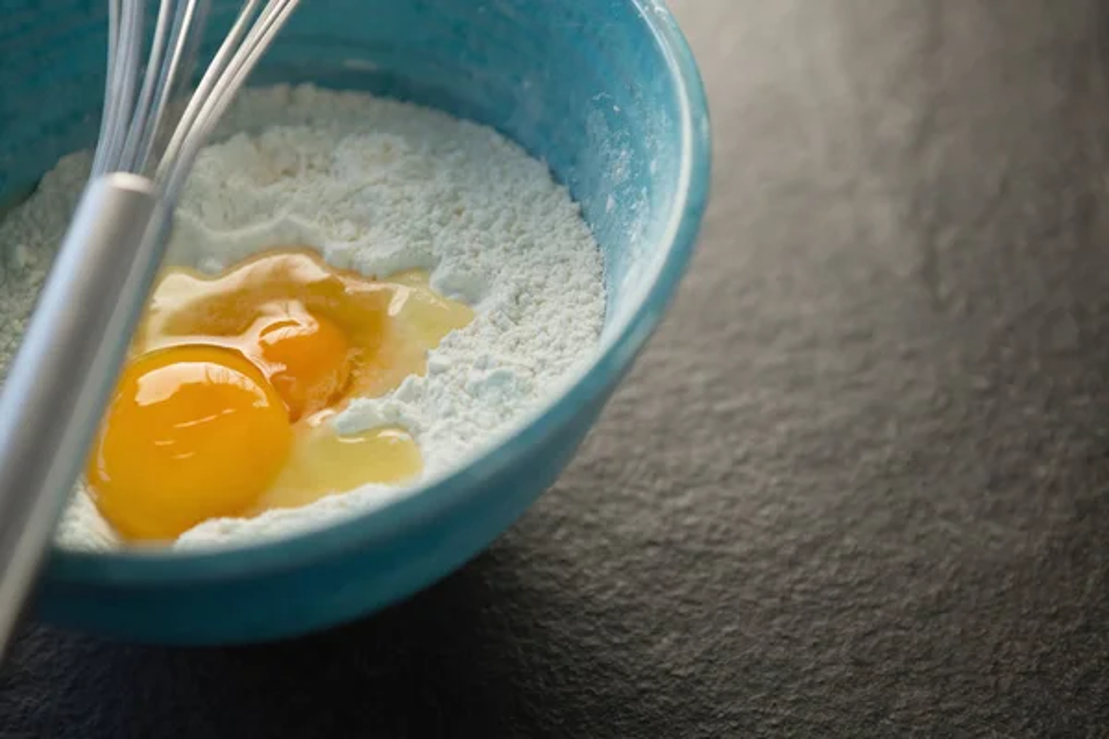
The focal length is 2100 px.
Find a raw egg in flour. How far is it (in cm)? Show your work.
Pixel: (261, 390)
Edge pixels: (91, 486), (435, 294)
Size in pixels = sqrt((435 - 91)^2 + (486 - 294)^2) = 394 px
Real size ≈ 7.8 cm
Distance from the camera = focal length * real size / size in pixels = 2100 * 7.8 / 394 = 41.6 cm
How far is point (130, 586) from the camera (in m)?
0.335
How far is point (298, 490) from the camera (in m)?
0.403
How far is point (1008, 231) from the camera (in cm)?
50.8
